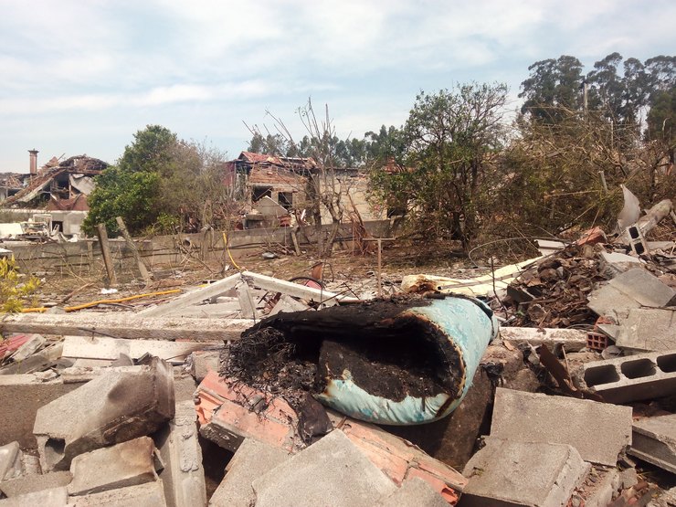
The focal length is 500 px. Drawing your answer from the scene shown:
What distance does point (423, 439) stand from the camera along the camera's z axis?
9.88 feet

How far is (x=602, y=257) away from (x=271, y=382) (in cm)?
467

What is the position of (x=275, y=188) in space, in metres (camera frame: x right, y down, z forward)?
(-3.09, -3.20, 24.72)

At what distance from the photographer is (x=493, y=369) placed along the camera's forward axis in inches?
128

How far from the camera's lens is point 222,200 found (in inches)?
803

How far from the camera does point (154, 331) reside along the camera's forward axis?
4215 mm

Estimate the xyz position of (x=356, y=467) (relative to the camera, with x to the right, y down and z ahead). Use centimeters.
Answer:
(9, 102, 239)

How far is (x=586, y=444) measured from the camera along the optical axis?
2711 mm

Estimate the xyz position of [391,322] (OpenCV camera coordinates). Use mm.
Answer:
(305, 391, 2857)

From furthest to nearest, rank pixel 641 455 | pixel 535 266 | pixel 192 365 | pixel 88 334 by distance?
pixel 535 266 → pixel 88 334 → pixel 192 365 → pixel 641 455

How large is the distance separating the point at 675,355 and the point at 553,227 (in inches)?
348

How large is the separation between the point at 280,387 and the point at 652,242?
282 inches

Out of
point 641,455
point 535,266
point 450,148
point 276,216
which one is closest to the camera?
point 641,455

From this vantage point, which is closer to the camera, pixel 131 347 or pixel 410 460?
pixel 410 460

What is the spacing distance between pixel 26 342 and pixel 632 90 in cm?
4045

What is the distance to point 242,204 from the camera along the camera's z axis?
20906 millimetres

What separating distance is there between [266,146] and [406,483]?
523 inches

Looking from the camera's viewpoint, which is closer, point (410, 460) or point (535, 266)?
point (410, 460)

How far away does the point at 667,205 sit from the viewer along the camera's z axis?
9.24 m

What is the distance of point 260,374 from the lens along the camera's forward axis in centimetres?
321

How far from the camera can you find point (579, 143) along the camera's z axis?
12.3 meters

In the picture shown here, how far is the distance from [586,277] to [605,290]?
2.88ft

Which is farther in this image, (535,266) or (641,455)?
(535,266)
